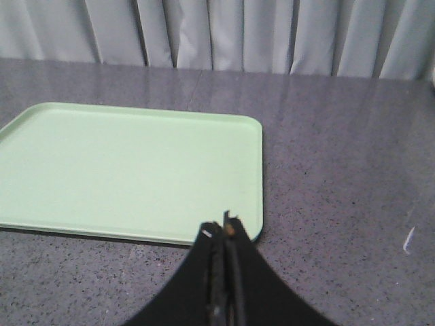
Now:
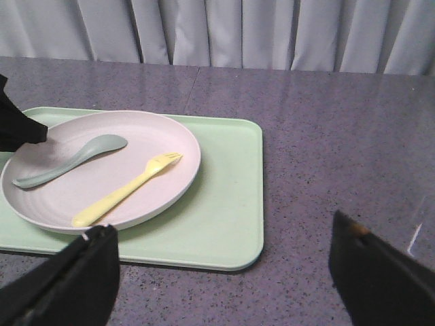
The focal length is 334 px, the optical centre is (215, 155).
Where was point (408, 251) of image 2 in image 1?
[400, 235]
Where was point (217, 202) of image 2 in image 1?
[219, 189]
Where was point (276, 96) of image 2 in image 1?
[276, 96]
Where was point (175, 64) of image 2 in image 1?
[178, 67]
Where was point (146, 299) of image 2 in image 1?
[151, 273]
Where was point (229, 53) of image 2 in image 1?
[230, 58]
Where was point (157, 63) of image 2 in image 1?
[161, 66]
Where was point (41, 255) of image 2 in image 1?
[51, 234]
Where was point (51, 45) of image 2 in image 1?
[60, 48]
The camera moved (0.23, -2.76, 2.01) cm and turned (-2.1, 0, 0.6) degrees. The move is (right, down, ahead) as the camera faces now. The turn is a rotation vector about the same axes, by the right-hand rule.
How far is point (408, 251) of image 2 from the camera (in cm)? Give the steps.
Same point in image 1: (400, 235)
Lens distortion: small
With the camera's turn undone = (400, 235) rotated by (2.1, 0, -0.6) degrees = (399, 220)
Parallax in y = 220 - 251 = -31 px
Pixels from centre = 220 - 155 = 65 px
Depth = (focal length * move down - pixels from centre * move ahead) / parallax = (334 * (-2.76) - 65 * 2.01) / (-31) = (-921.84 - 130.65) / (-31) = -1052.49 / (-31) = 34.0 cm
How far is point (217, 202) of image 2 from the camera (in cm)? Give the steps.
Same point in image 1: (219, 189)
Lens distortion: small
With the camera's turn undone = (219, 189) rotated by (2.1, 0, -0.6) degrees = (219, 177)
Parallax in y = 177 - 202 = -25 px
Pixels from centre = 177 - 155 = 22 px
Depth = (focal length * move down - pixels from centre * move ahead) / parallax = (334 * (-2.76) - 22 * 2.01) / (-25) = (-921.84 - 44.22) / (-25) = -966.06 / (-25) = 38.6 cm
